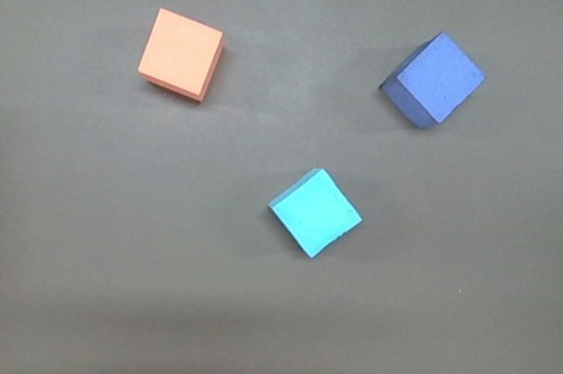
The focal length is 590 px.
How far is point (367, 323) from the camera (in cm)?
62.1
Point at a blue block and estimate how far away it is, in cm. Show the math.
Pixel: (315, 213)
Opposite edges: (293, 183), (335, 238)
Apparent size = √((335 − 293)² + (238 − 183)²) = 69 px
True size ≈ 6.4 cm
Depth = focal length × true size ÷ apparent size = 590 × 6.4 ÷ 69 = 54.7 cm
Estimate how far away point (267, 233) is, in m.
0.609
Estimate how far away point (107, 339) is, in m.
0.625
